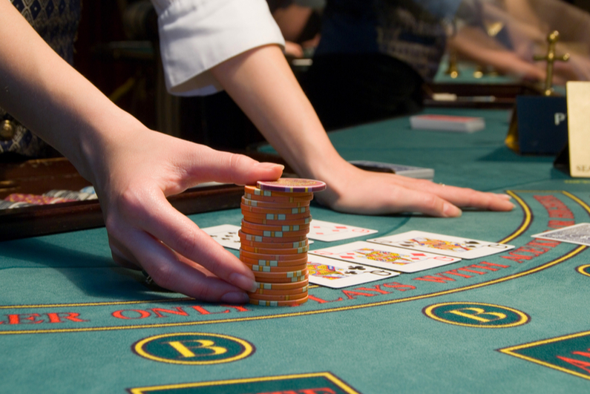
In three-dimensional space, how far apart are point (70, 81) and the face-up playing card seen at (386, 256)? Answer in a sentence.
As the crow flies, point (70, 81) to the face-up playing card seen at (386, 256) is 229 mm.

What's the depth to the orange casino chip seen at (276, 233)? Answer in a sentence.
By my estimate, the orange casino chip seen at (276, 233) is 578 mm from the camera.

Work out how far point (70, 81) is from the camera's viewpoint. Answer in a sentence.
Point (70, 81) appears at a camera distance of 618 mm.

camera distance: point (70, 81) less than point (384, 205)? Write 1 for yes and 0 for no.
1

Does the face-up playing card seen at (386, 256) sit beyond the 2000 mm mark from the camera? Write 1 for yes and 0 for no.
0

